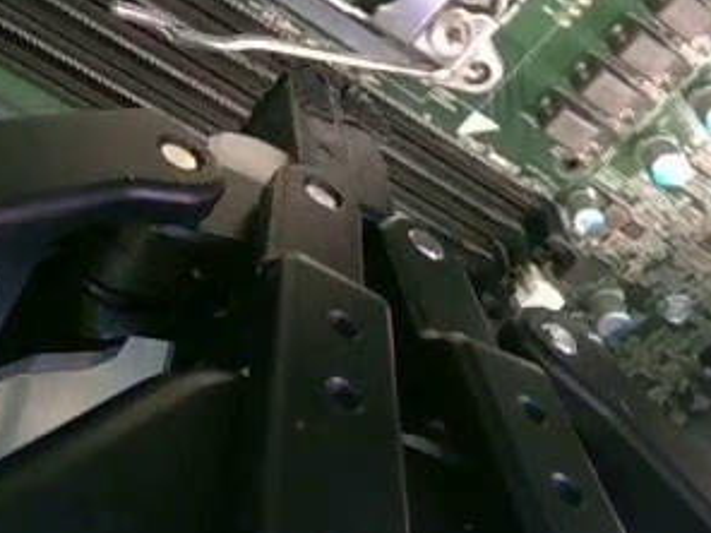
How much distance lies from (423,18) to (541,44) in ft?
0.090

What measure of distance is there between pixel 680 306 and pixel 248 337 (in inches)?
6.66

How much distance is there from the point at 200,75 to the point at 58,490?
0.441ft

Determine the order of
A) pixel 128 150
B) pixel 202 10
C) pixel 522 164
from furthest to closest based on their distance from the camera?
pixel 522 164
pixel 202 10
pixel 128 150

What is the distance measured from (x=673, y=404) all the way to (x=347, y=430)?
0.199 meters

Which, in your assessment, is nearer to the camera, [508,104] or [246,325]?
[246,325]

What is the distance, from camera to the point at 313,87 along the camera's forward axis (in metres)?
0.152

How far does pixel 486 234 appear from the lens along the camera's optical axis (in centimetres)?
21.8

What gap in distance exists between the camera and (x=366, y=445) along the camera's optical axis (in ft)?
0.262

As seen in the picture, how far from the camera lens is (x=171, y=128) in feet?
0.367

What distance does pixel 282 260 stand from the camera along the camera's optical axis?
9.8 cm

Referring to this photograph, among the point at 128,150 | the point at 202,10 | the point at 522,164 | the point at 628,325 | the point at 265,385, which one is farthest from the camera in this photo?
the point at 628,325

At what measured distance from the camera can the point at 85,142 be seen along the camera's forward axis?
0.100 meters

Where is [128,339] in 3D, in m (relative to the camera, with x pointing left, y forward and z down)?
(0.026, 0.108, 0.008)

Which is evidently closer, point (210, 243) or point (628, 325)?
point (210, 243)

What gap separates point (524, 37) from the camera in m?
0.191

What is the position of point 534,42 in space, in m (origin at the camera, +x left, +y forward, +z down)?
(-0.036, 0.192, -0.045)

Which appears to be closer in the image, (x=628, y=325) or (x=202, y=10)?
(x=202, y=10)

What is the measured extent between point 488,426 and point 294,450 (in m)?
0.025

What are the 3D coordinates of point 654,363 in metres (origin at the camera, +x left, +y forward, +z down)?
(-0.075, 0.253, 0.024)

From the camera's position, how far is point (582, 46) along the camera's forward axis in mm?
193

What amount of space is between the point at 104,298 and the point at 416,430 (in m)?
0.037

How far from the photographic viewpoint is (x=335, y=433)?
7.9 centimetres
